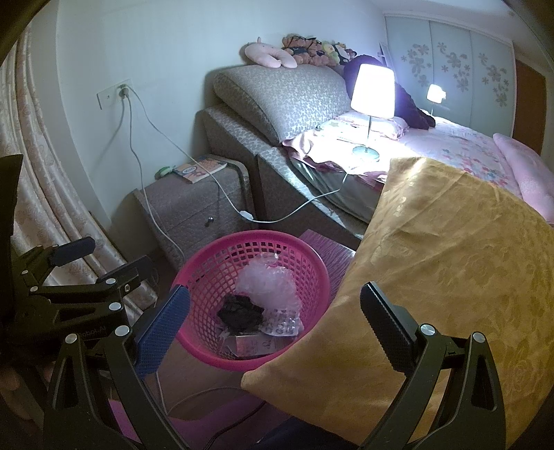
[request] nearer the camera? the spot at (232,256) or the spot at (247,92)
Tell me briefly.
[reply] It's the spot at (232,256).
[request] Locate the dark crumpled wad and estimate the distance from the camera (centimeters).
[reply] (239,313), 30.3 cm
